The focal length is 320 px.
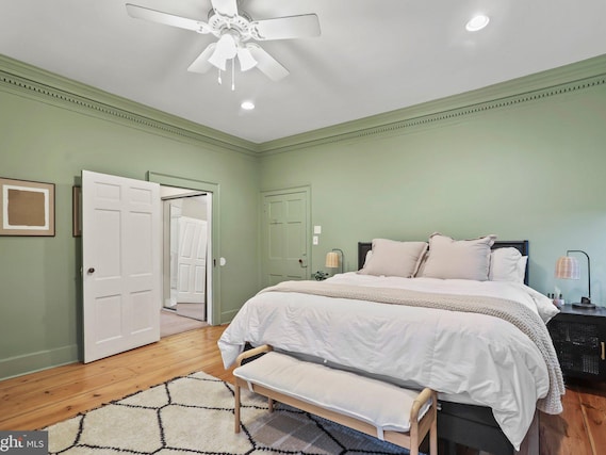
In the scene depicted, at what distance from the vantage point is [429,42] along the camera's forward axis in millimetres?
2516

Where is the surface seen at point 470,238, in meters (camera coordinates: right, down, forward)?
(1.84, 0.12, 3.43)

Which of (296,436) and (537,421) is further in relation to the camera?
(296,436)

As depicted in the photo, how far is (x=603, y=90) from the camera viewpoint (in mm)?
2780

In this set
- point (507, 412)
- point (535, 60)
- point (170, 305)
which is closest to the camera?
point (507, 412)

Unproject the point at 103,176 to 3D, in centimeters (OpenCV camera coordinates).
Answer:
(-210, -54, 346)

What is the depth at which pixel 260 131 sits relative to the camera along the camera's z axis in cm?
473

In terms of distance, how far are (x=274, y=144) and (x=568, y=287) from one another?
4177 millimetres

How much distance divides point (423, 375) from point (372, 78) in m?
2.69

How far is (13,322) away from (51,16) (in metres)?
2.59

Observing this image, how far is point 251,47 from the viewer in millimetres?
2434

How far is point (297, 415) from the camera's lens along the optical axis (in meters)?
2.26

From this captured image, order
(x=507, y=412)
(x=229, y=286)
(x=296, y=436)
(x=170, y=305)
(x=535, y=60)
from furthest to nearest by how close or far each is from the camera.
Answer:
(x=170, y=305) → (x=229, y=286) → (x=535, y=60) → (x=296, y=436) → (x=507, y=412)

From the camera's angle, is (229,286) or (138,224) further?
(229,286)

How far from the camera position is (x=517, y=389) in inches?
56.7

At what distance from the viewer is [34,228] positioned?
3.12 metres

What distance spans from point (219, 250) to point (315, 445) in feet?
10.7

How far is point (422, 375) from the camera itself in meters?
1.66

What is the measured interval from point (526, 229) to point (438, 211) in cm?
89

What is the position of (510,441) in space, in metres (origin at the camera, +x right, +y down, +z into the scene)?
(0.97, 1.00, 1.44)

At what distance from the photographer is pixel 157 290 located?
3945 millimetres

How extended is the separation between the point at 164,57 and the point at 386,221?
9.67 feet

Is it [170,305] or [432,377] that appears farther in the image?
[170,305]
